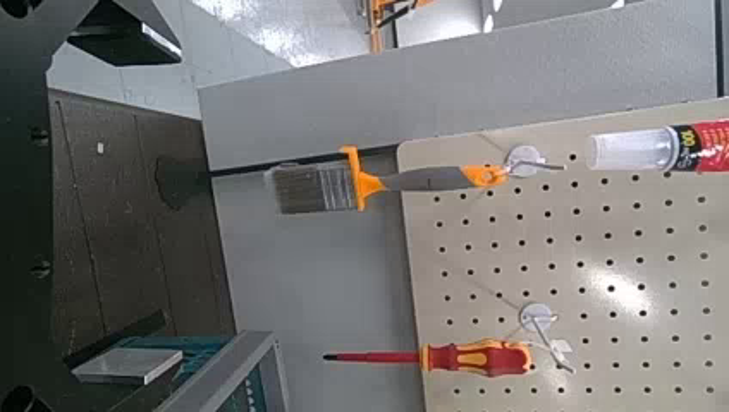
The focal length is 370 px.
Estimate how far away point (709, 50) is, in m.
0.380
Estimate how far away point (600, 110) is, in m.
0.403
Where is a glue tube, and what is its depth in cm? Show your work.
Pixel: (686, 148)
Edge pixels: (657, 130), (660, 169)
Apparent span = √((660 - 657)² + (169 - 130)²) = 39 px
Real span ≈ 3.0 cm
Depth = focal length × real span / apparent span = 370 × 3.0 / 39 = 28.5 cm
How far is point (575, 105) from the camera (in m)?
0.408
